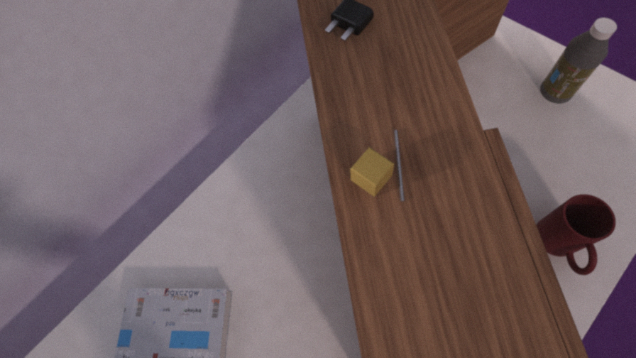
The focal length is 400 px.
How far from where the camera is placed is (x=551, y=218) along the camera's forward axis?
0.578 metres

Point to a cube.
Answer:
[371, 171]

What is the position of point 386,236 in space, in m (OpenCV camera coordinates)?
(0.063, 0.053, 0.368)

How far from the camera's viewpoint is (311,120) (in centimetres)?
75.3

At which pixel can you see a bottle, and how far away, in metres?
(578, 62), 0.624 metres

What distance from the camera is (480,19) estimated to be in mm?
697

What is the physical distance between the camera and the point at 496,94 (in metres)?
0.737

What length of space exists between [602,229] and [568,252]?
58 mm

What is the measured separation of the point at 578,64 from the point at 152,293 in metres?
0.757

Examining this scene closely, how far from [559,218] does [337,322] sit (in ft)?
1.149

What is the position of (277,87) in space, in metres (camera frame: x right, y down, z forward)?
(-0.095, -0.217, 0.943)

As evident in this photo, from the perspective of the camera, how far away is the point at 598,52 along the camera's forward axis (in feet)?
1.987

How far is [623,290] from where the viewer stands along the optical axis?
1.150 m

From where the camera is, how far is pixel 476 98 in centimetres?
73.8

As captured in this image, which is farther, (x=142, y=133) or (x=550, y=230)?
(x=142, y=133)

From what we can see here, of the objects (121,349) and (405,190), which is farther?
(121,349)

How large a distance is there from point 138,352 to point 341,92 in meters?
0.481

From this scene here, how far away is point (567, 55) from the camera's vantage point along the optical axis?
0.636m

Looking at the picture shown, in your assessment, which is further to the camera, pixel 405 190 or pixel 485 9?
pixel 485 9

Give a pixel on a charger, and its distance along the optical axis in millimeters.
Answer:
[350, 18], 452 millimeters
